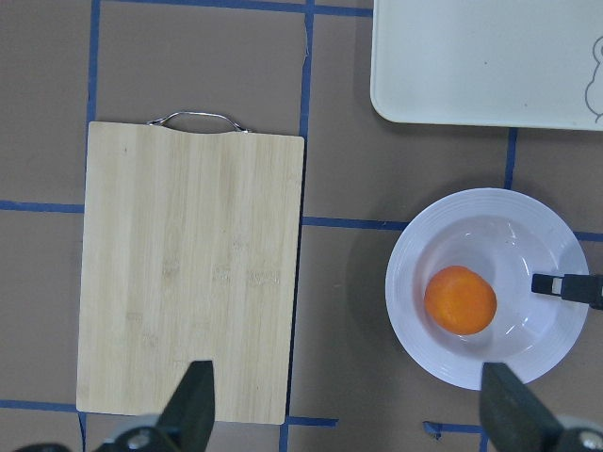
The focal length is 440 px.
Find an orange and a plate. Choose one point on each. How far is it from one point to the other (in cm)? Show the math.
Orange: at (459, 298), depth ≈ 47.2 cm
Plate: at (499, 233), depth ≈ 49.8 cm
Gap in the image plane ≈ 9.0 cm
Depth gap = 49.8 - 47.2 = 2.6 cm
Straight-line distance = sqrt(gap in the image plane^2 + depth gap^2) = sqrt(9.0^2 + 2.6^2) = 9.4 cm
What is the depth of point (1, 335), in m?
0.514
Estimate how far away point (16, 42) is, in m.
0.494
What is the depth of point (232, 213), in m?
0.503
